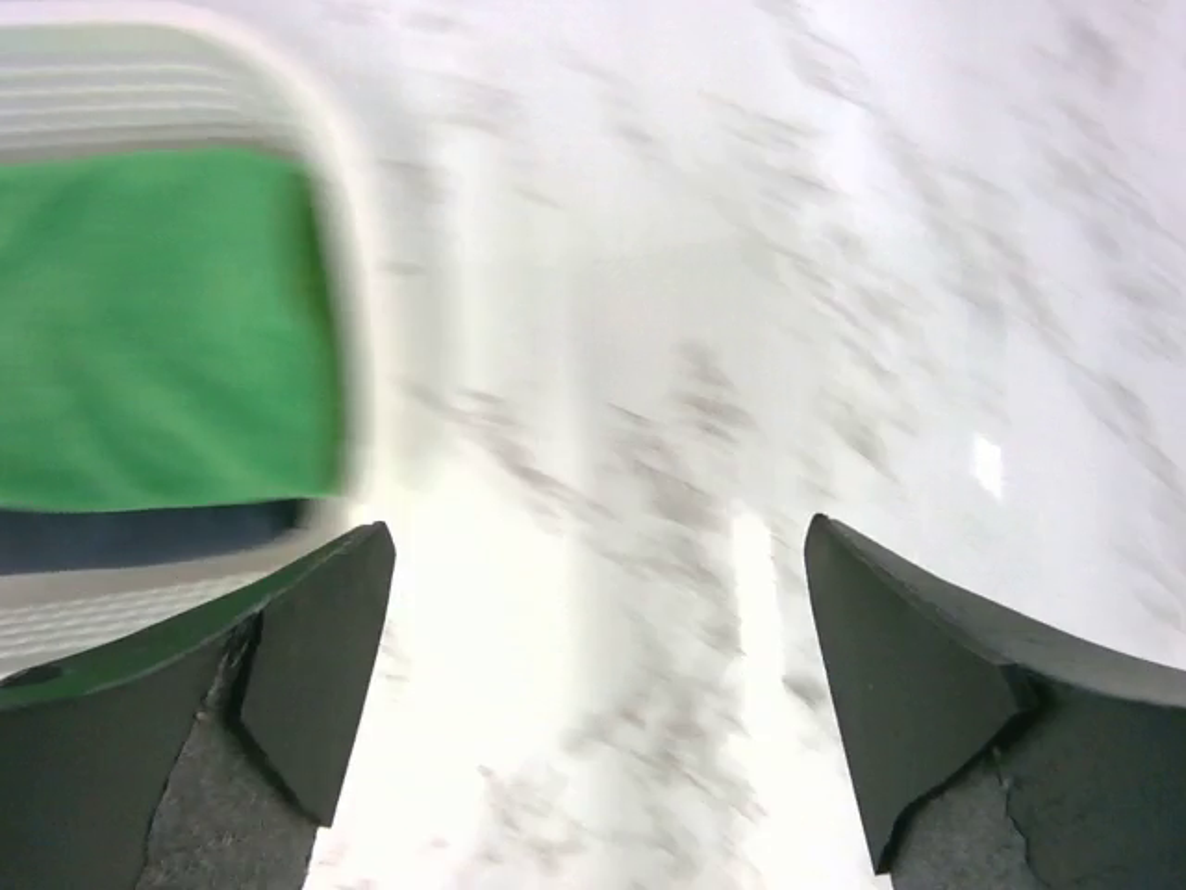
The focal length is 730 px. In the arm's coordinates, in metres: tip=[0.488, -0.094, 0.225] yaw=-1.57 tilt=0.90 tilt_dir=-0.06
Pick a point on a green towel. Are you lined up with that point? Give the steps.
Green towel: at (171, 356)
Spot straight below the gripper: (572, 493)
Error right in the picture ≈ -0.170 m
Error up in the picture ≈ 0.061 m
Picture right, in the arm's axes = (cos(yaw), sin(yaw)) = (cos(-1.57), sin(-1.57)) = (0.001, -1.000)
Picture up, in the arm's axes = (-sin(yaw), cos(yaw)) = (1.000, 0.001)
Move = error right * picture right + error up * picture up = -0.170 * (0.001, -1.000) + 0.061 * (1.000, 0.001) = (0.061, 0.170) m
New position = tip + move = (0.488, -0.094) + (0.061, 0.170) = (0.549, 0.076) m
Length of the move = sqrt(0.061^2 + 0.170^2) = 0.181 m
Lined up (within 0.02 m)? 0.181 >= 0.02, so no
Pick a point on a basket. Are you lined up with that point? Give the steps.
Basket: at (97, 75)
Spot straight below the gripper: (572, 493)
Error right in the picture ≈ -0.180 m
Error up in the picture ≈ 0.163 m
Picture right, in the arm's axes = (cos(yaw), sin(yaw)) = (cos(-1.57), sin(-1.57)) = (0.001, -1.000)
Picture up, in the arm's axes = (-sin(yaw), cos(yaw)) = (1.000, 0.001)
Move = error right * picture right + error up * picture up = -0.180 * (0.001, -1.000) + 0.163 * (1.000, 0.001) = (0.163, 0.180) m
New position = tip + move = (0.488, -0.094) + (0.163, 0.180) = (0.651, 0.086) m
Length of the move = sqrt(0.163^2 + 0.180^2) = 0.243 m
Lined up (within 0.02 m)? 0.243 >= 0.02, so no
